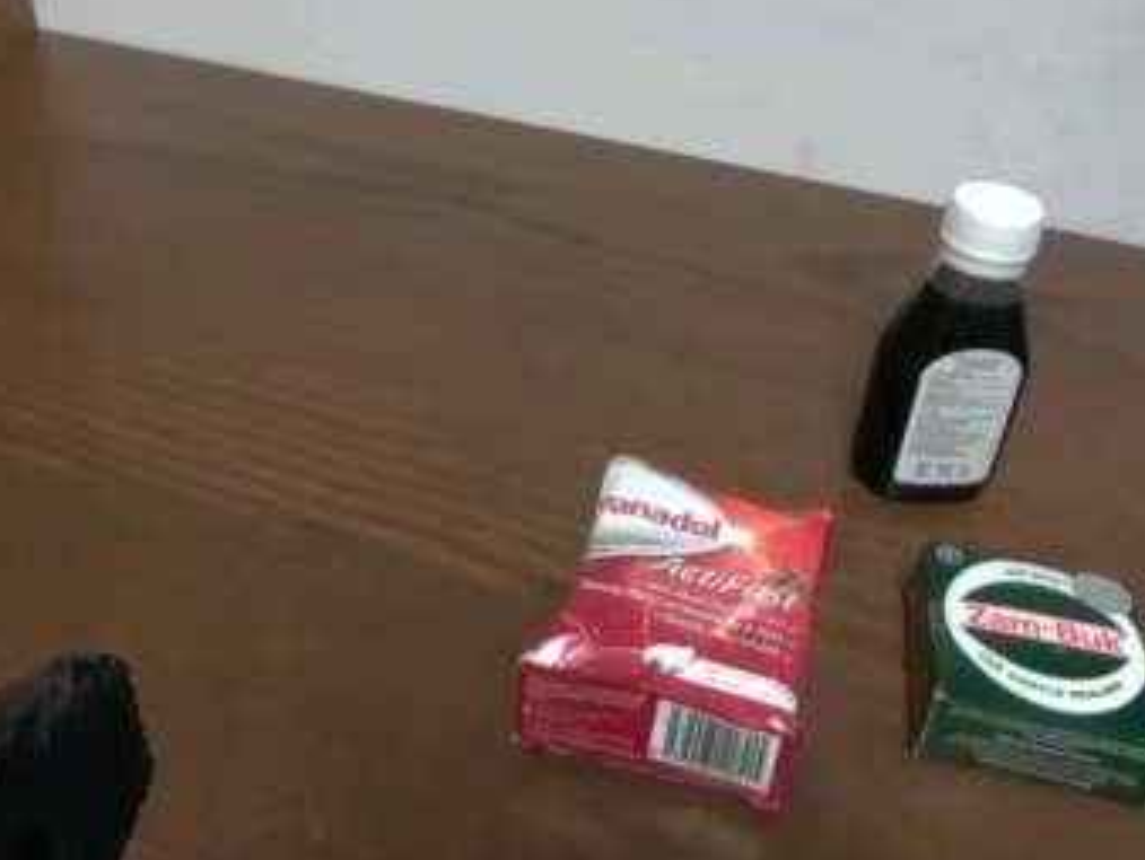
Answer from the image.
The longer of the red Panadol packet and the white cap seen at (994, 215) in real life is the red Panadol packet.
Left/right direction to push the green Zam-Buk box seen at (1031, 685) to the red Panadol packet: left.
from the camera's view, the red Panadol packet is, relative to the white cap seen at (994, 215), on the left.
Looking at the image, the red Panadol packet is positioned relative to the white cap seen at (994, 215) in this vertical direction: down.
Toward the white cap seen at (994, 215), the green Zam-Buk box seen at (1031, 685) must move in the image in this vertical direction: up.
